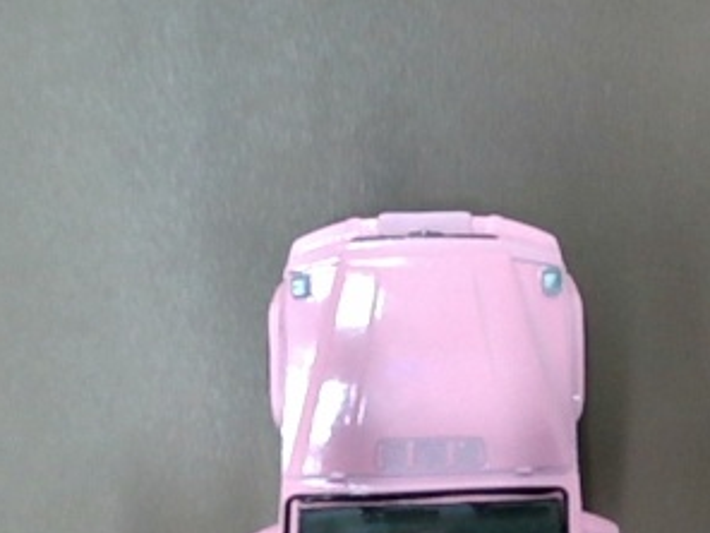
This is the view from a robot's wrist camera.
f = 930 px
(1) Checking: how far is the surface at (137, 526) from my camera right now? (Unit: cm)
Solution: Looks like 18 centimetres.
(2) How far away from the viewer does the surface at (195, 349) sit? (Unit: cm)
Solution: 18 centimetres from the camera.
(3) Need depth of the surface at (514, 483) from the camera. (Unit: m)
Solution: The surface at (514, 483) sits about 0.13 metres away.
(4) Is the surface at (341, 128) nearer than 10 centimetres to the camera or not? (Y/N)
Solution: N
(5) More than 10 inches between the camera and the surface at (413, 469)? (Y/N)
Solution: N
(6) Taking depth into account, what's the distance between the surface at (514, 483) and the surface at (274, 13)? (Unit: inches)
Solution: That's roughly 4 inches.
